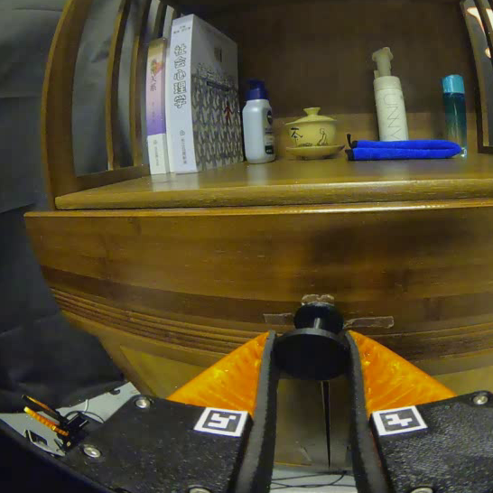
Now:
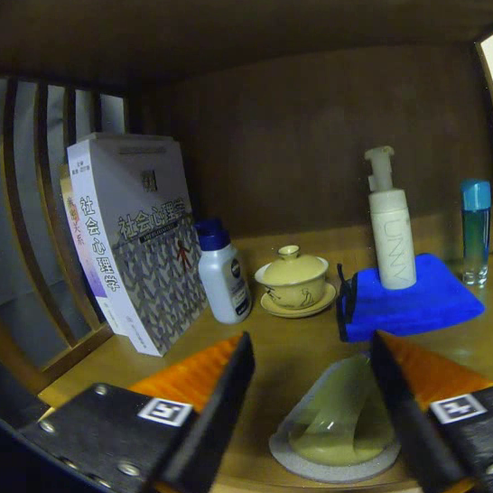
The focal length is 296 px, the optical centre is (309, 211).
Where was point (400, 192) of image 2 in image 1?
[396, 78]
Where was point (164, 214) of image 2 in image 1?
[222, 79]
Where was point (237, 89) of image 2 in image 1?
[283, 17]
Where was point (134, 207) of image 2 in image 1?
[207, 62]
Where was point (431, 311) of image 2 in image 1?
[418, 145]
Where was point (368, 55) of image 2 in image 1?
[380, 3]
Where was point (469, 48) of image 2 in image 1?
[454, 6]
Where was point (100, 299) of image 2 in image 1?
[153, 137]
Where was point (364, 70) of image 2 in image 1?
[376, 12]
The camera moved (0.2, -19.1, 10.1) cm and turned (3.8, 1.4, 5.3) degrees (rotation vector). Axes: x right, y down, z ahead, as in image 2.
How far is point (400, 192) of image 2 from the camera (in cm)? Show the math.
In image 1: (396, 78)
Lens distortion: too large to triangulate
Estimated depth ≈ 30.9 cm
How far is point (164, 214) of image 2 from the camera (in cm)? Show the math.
In image 1: (222, 79)
Lens distortion: too large to triangulate
Estimated depth ≈ 30.1 cm
